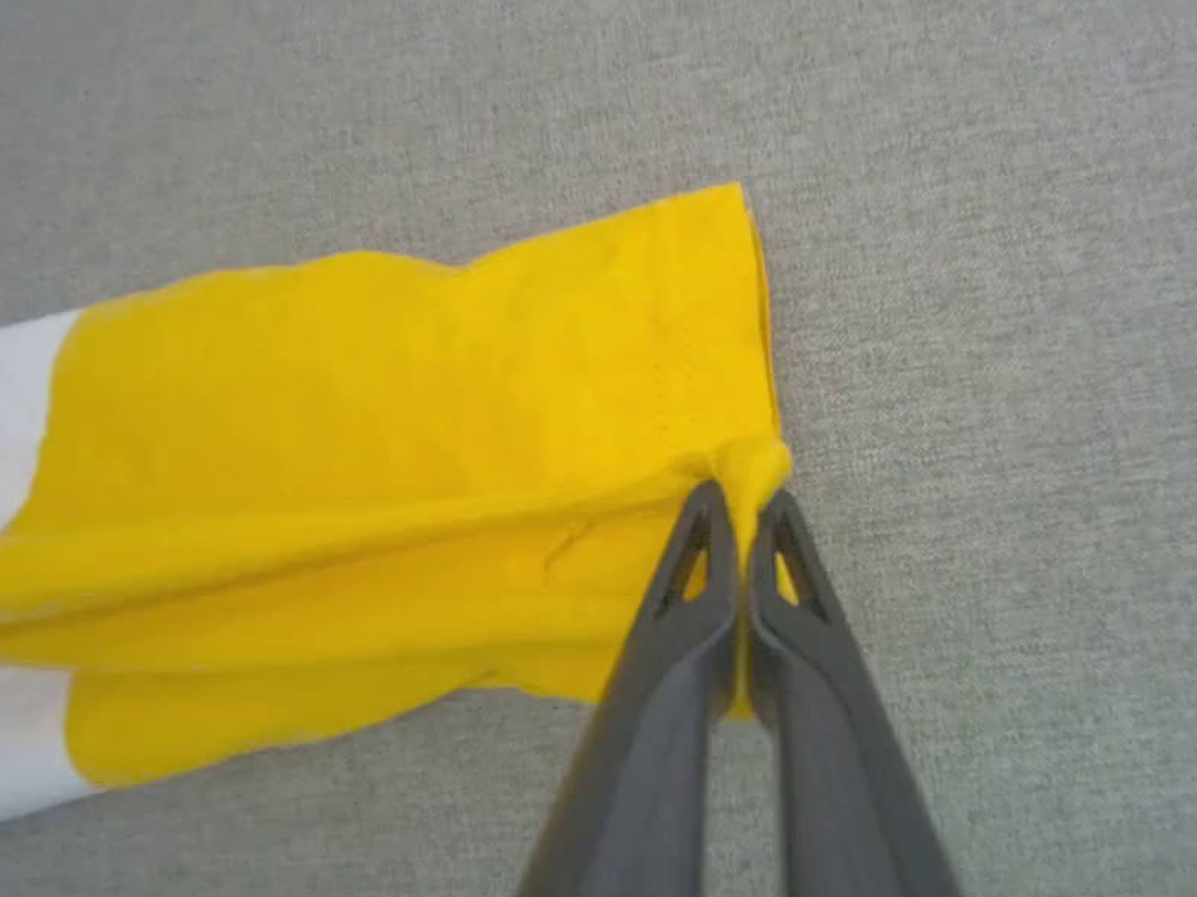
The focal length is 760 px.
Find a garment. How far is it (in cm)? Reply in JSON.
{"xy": [145, 530], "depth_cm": 12.7}
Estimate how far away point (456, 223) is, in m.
0.159
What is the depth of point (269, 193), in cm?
17.1
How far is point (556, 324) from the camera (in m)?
0.127
